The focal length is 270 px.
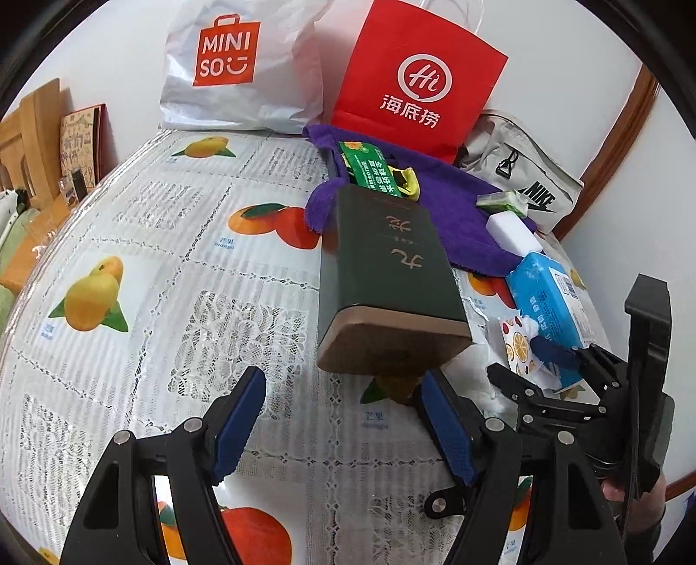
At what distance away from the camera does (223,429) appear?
71mm

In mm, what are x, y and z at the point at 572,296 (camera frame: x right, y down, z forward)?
(273, -7, 232)

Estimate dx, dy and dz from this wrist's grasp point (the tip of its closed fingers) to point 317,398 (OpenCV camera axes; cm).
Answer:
(-1.5, 2.3, 2.1)

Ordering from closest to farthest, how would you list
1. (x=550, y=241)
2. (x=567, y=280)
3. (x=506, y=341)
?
(x=506, y=341) → (x=567, y=280) → (x=550, y=241)

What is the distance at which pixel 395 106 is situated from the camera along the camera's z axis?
0.329 m

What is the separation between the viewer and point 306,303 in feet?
0.617

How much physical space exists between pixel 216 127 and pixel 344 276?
0.339 meters

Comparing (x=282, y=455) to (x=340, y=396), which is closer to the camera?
(x=282, y=455)

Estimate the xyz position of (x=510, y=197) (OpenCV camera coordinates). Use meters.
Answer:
(0.244, -0.154, 0.314)

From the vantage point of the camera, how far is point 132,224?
0.573 feet

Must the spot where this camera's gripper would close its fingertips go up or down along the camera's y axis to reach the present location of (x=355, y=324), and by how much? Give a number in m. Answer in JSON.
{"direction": "up", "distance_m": 0.025}

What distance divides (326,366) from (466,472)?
10.7 cm

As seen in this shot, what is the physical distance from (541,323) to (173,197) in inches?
15.78

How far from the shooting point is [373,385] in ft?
0.552

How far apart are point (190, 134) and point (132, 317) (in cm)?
30.3

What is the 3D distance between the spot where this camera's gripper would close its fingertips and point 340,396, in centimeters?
3.6

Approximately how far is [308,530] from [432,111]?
50.7 centimetres

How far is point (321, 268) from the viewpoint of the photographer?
201 mm

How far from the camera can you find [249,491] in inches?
4.23

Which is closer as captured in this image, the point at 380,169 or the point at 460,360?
the point at 460,360

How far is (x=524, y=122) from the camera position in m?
0.407

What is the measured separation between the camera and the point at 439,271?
0.509 feet

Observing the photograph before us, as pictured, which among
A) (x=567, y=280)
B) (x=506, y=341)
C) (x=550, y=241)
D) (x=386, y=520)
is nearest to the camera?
(x=386, y=520)

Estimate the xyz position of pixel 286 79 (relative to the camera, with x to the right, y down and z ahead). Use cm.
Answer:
(-7.2, -28.2, 24.6)

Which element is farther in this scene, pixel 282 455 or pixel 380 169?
pixel 380 169

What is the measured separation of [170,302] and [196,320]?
25 mm

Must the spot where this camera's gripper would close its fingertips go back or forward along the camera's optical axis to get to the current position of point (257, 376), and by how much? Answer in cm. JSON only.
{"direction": "back", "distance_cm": 2.6}
